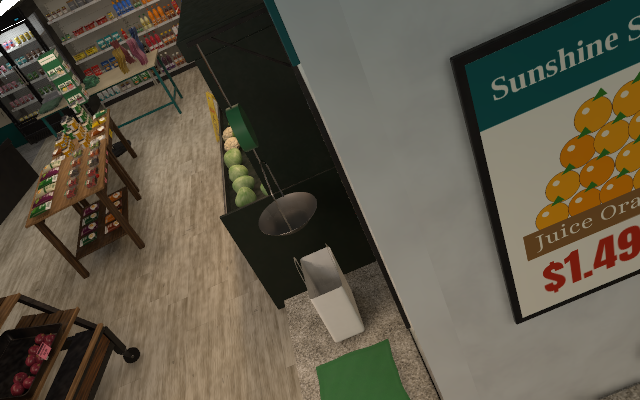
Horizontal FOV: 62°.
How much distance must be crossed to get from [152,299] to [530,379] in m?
3.56

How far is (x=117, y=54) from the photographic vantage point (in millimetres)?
7170

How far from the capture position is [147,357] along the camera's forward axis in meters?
3.94

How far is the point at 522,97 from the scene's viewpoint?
1.03 metres

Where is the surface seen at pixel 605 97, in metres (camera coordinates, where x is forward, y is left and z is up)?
(1.068, -0.578, 0.207)

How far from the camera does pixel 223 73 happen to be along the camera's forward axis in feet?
9.24

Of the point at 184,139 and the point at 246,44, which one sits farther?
the point at 184,139

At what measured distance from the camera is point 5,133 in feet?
29.99

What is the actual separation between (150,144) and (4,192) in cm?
205.2

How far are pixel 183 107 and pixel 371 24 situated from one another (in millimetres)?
7249

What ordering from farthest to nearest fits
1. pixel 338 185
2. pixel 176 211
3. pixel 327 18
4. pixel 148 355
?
pixel 176 211 > pixel 148 355 > pixel 338 185 > pixel 327 18

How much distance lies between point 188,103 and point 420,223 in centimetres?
715.0

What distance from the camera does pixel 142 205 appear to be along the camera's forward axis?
19.225ft

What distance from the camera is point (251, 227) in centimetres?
338.4

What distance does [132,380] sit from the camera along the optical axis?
3817 millimetres

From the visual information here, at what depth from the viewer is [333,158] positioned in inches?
51.66

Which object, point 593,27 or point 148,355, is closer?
point 593,27

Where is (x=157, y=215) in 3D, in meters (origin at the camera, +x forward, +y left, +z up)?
(5.559, 1.711, -0.163)

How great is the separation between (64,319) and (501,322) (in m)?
3.09

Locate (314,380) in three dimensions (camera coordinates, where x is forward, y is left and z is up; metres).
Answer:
(2.155, 0.022, -0.737)

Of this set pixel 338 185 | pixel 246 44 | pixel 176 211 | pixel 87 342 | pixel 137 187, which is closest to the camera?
pixel 246 44

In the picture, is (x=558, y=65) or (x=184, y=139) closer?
(x=558, y=65)

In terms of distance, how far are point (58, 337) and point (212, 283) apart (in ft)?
4.16
